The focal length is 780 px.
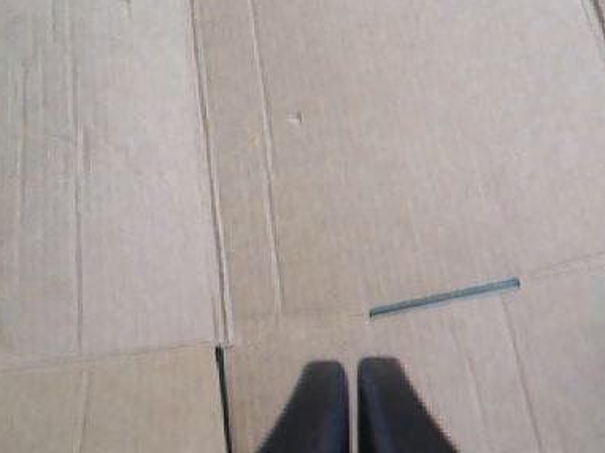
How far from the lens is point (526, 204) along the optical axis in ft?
1.005

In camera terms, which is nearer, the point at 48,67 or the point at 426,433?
the point at 426,433

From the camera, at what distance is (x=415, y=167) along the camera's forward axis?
32.0cm

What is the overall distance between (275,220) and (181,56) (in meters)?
0.095

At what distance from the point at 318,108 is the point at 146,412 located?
0.142 metres

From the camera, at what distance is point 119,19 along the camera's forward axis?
1.229ft

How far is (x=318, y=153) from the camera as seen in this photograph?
0.330 m

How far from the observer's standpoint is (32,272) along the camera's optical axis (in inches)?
13.20

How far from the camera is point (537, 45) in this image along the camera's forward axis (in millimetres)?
331

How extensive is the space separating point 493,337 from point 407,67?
123 mm

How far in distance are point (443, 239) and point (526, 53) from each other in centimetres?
9.2

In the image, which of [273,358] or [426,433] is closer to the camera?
[426,433]

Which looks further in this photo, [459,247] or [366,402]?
[459,247]

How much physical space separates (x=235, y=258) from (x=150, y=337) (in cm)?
4.6

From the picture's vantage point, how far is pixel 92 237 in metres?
0.337

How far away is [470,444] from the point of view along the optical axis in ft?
0.922

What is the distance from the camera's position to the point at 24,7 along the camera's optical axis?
15.24 inches

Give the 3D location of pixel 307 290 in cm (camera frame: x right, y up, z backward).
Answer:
(0.2, -2.5, -31.3)

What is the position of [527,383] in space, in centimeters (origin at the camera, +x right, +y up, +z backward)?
(8.2, -5.7, -28.3)

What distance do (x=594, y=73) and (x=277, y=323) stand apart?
0.167 metres

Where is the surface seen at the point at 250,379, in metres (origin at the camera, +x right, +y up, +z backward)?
(-0.020, -0.059, -0.306)
